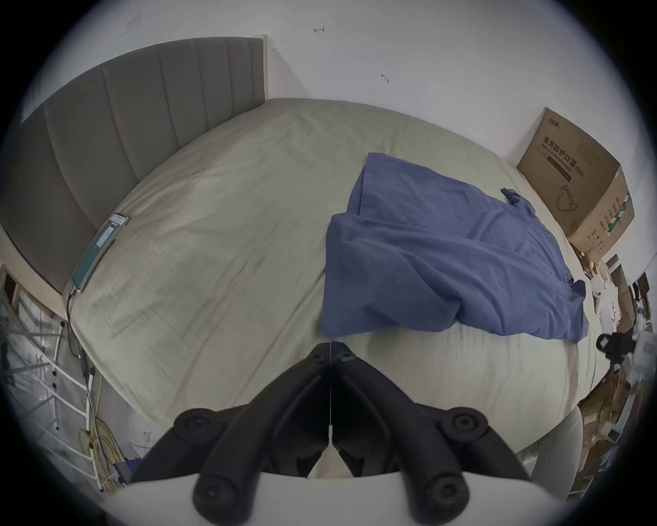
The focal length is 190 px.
- Tell me the distance between the camera and pixel (442, 220). Give it in centimeters. Tell me briefly.
- Judging by eye, pixel (442, 220) is 26.2 cm from the camera.
- Measure pixel (222, 287) to pixel (442, 220), straight line. Give it in centimeters. Use a full sentence.
- A straight line from pixel (222, 287) to pixel (442, 220) would be 30.8 cm long.
- am i right that pixel (382, 157) is further from camera than pixel (353, 237)
Answer yes or no.
- yes
- Camera-wise, pixel (365, 137) or pixel (246, 375), which is closer? Use a full sentence.
- Of pixel (365, 137) and pixel (246, 375), nearest the camera position is pixel (246, 375).
- Estimate how far pixel (353, 237) lies from pixel (365, 137) in the physical scene. Give it in centimeters. Tell me briefly.
- Between pixel (365, 137) and pixel (353, 237), the distance is 36.6 cm.
- Where along the depth axis is pixel (427, 286), counting from the camera (centimeters)? Tell me briefly.
- The depth of pixel (427, 286) is 18.7 cm.
- Check whether the distance from the camera to pixel (222, 287) is below 10 cm. Answer yes or no.
- no
